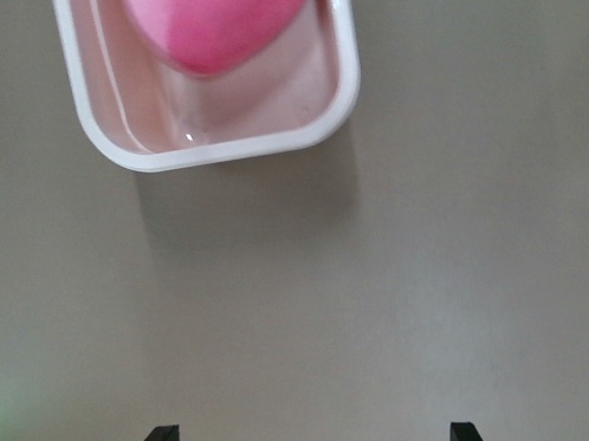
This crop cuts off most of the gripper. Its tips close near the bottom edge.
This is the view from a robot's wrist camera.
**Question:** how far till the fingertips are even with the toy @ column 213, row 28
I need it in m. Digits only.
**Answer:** 0.254

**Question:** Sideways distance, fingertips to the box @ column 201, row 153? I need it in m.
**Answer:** left 0.104

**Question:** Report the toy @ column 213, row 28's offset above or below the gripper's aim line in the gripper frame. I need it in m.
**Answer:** up 0.234

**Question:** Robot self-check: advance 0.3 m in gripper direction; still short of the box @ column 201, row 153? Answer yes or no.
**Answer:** No.

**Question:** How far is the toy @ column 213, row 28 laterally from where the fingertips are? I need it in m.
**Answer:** left 0.100

